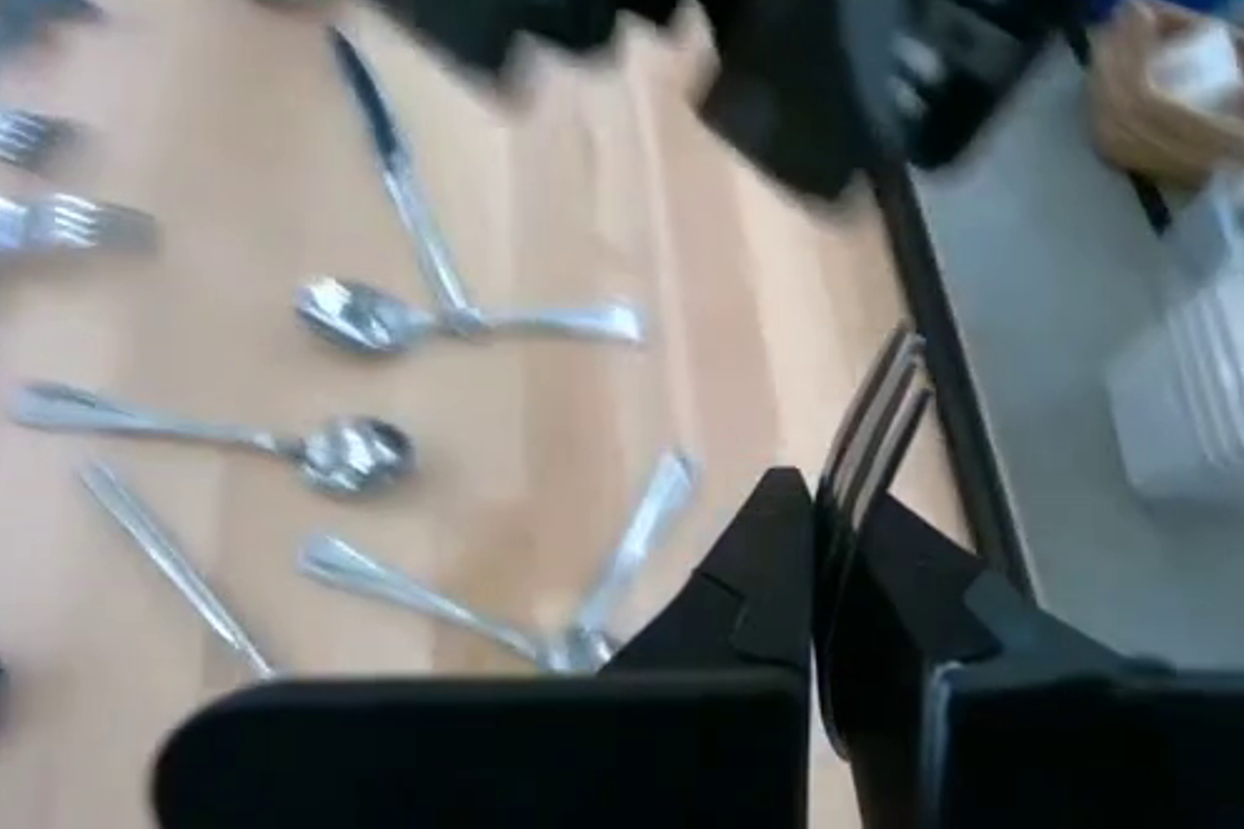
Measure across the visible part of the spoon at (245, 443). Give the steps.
True span ≈ 17.9 cm
Opposite edges: (16, 419), (415, 462)
Span in the image = √((415 − 16)² + (462 − 419)²) = 401 px
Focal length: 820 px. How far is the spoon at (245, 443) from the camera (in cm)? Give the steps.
Depth = focal length × true span ÷ span in the image = 820 × 17.9 ÷ 401 = 36.6 cm
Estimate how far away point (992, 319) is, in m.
1.672
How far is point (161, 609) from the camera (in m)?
0.352
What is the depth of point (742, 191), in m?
0.533
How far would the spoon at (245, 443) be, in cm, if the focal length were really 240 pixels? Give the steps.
Depth = focal length × true span ÷ span in the image = 240 × 17.9 ÷ 401 = 10.7 cm
